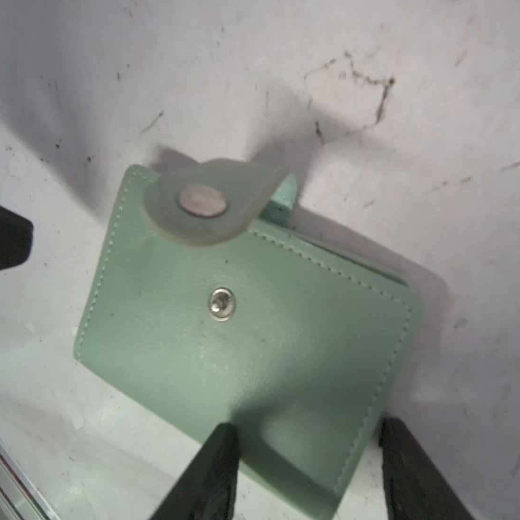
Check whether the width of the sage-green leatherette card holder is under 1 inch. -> no
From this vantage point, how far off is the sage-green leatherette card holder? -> approx. 3.6 inches
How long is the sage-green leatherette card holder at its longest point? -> approx. 4.0 inches
